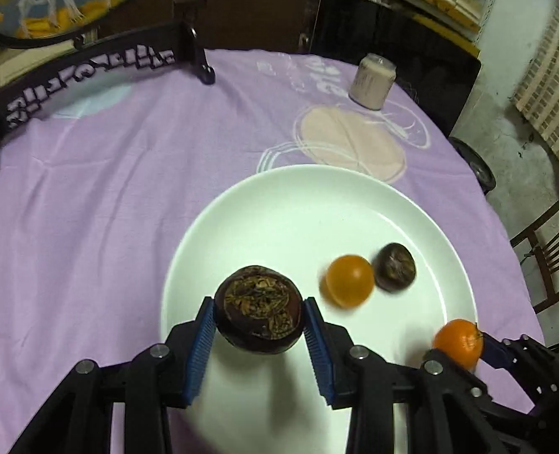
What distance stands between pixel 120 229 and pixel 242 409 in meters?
0.17

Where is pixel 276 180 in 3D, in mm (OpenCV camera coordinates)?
(-2, -38, 209)

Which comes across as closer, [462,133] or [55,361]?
[55,361]

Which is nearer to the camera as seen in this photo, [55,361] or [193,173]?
[55,361]

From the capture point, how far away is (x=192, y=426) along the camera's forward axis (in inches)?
3.87

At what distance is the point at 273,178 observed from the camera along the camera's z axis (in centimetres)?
20.7

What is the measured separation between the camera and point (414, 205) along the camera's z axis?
8.91 inches

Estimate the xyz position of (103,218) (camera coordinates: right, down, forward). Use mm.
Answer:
(-151, -9, 184)

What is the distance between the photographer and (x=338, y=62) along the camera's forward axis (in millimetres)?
500

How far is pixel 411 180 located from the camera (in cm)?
29.7

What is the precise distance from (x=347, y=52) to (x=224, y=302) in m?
2.71

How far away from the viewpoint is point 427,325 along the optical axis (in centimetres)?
19.0

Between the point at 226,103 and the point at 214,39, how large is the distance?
767 millimetres

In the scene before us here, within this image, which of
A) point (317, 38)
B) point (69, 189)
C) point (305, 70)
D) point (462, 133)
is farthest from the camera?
point (462, 133)

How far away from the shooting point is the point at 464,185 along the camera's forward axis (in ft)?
1.06

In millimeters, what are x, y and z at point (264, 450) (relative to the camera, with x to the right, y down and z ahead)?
(-5, 133, 111)

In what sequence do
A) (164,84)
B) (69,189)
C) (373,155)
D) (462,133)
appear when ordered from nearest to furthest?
(69,189) → (373,155) → (164,84) → (462,133)

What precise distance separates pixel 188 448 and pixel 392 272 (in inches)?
7.68

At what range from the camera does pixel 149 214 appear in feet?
0.65

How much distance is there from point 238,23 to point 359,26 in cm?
172.8

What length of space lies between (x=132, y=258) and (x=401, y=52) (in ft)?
5.83

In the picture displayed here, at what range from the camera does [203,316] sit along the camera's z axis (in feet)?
0.32

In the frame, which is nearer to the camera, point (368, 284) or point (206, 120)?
point (368, 284)
